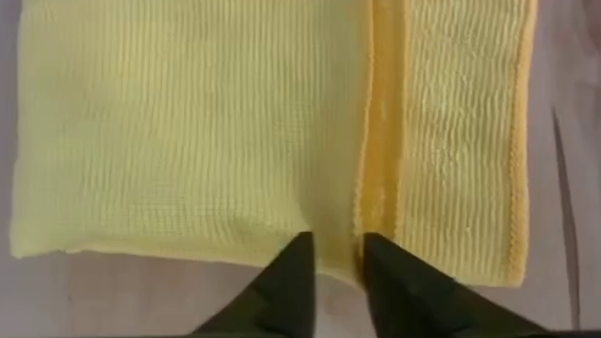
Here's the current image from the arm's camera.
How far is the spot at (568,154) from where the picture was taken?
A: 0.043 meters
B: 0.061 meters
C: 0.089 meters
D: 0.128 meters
D
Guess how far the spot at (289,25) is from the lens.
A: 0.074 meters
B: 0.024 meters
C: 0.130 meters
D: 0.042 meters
C
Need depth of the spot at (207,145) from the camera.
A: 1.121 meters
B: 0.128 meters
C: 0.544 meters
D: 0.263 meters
B
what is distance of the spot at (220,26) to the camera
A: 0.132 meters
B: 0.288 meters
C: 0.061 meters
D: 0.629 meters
A
